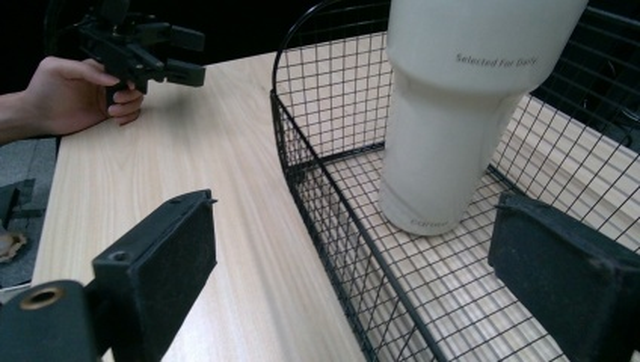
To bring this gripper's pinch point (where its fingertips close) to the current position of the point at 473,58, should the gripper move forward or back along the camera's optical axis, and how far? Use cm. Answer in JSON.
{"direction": "forward", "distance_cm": 5.1}

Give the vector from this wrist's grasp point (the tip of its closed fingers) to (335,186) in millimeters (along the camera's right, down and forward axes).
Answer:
(1, -3, 80)

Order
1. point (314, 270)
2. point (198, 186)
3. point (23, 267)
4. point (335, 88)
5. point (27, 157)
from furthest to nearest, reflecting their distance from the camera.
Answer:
point (27, 157) > point (23, 267) > point (335, 88) > point (198, 186) > point (314, 270)

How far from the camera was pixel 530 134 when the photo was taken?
0.396 metres

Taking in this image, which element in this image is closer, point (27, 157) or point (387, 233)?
point (387, 233)

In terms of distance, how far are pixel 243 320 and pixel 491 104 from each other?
0.218 metres

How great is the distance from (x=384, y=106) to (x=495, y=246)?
38.0 cm

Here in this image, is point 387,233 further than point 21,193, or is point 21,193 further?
point 21,193

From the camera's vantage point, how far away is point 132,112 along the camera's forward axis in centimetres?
42.0

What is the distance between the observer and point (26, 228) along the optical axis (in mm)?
1117

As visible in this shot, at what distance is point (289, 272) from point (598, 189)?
322mm

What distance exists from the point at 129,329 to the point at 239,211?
25.6cm

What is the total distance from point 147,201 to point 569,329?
34.1 centimetres

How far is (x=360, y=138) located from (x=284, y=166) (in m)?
0.115

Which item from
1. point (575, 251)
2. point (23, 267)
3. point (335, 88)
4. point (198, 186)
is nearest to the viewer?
point (575, 251)

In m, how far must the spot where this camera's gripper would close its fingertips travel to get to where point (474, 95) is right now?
0.113

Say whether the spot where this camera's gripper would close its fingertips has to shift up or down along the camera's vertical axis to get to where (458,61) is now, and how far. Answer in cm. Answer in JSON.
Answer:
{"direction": "up", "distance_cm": 6.8}

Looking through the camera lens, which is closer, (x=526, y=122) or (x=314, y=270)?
(x=314, y=270)

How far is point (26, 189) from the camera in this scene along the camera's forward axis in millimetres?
1246

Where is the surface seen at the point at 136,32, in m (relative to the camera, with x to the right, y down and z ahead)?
(-0.214, -0.174, 0.382)

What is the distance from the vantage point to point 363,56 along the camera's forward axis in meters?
0.563

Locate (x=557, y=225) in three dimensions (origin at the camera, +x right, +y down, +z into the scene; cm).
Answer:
(5.4, 1.0, 7.3)

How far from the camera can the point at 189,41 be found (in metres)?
0.433

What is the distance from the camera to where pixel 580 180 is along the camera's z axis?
33.9 cm

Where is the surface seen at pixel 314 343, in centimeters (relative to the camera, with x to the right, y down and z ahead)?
(-0.3, 11.3, 22.8)

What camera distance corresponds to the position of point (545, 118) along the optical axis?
16.47 inches

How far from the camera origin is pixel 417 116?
8.23 inches
